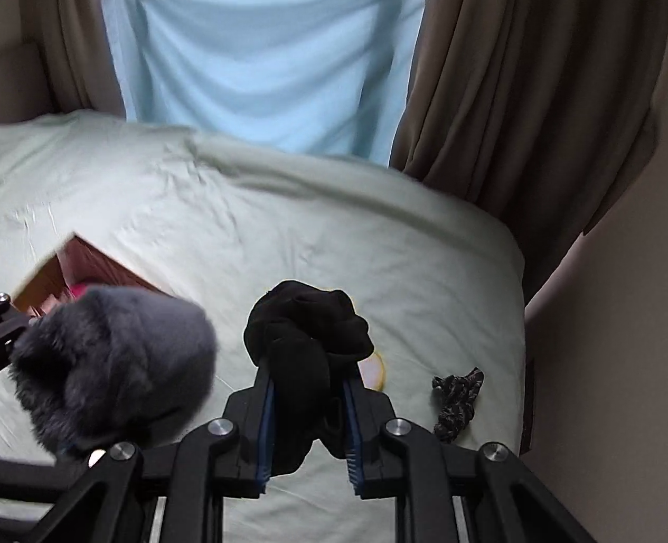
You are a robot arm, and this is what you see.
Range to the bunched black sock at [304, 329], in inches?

Its depth is about 4.1 in.

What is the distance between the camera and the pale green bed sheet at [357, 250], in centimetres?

I'd estimate 58.4 cm.

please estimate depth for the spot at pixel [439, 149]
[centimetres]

That's 66.6 cm.

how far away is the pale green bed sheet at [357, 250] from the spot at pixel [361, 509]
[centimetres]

About 42.0 cm.

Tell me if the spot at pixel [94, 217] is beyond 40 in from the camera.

No.

